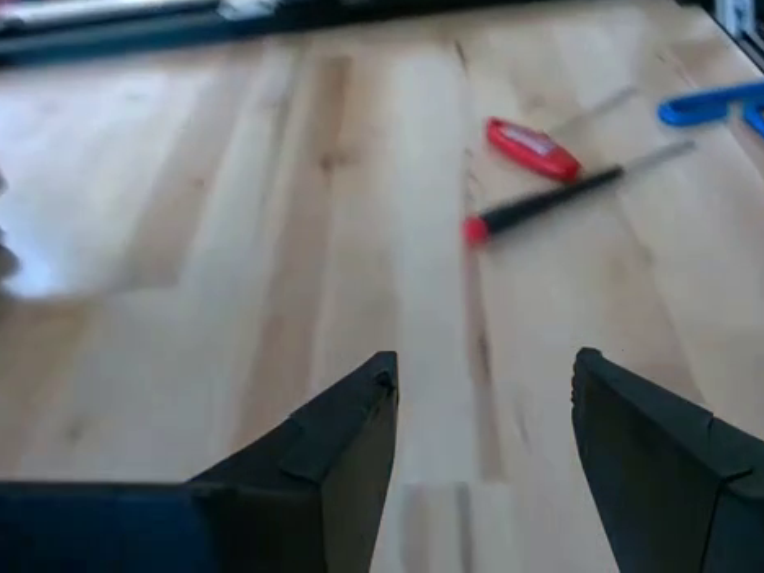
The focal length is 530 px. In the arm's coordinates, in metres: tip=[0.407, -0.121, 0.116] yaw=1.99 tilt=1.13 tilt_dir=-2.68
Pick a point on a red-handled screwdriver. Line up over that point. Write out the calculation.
Red-handled screwdriver: at (510, 214)
Going straight down, the gripper lands at: (504, 560)
Gap right in the picture ≈ 0.018 m
Gap up in the picture ≈ 0.178 m
Picture right, in the arm's axes = (cos(yaw), sin(yaw)) = (cos(1.99), sin(1.99)) = (-0.407, 0.913)
Picture up, in the arm's axes = (-sin(yaw), cos(yaw)) = (-0.913, -0.407)
Move = gap right * picture right + gap up * picture up = 0.018 * (-0.407, 0.913) + 0.178 * (-0.913, -0.407) = (-0.170, -0.056) m
Target = tip + move = (0.407, -0.121) + (-0.170, -0.056) = (0.237, -0.177) m
Length of the move = sqrt((-0.170)^2 + (-0.056)^2) = 0.179 m
Lined up before moving (within 0.02 m)? 0.179 >= 0.02, so no
